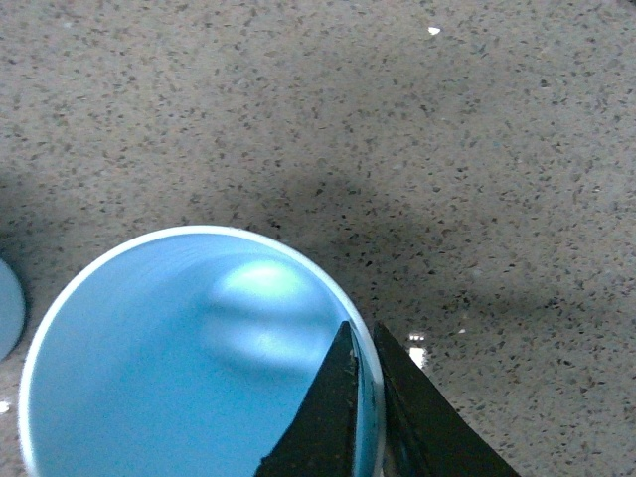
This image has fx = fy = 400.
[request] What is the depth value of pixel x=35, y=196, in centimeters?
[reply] 16.8 cm.
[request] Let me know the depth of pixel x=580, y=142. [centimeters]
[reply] 15.5 cm.
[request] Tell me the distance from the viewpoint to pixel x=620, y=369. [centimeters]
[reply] 15.3 cm.
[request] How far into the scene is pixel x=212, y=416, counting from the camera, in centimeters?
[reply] 13.3 cm.
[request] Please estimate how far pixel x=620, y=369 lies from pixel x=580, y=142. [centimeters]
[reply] 9.0 cm.
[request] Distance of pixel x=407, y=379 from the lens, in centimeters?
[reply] 7.7 cm.
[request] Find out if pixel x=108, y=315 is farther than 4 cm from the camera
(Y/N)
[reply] Y.
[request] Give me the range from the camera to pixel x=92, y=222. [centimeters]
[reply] 16.6 cm.
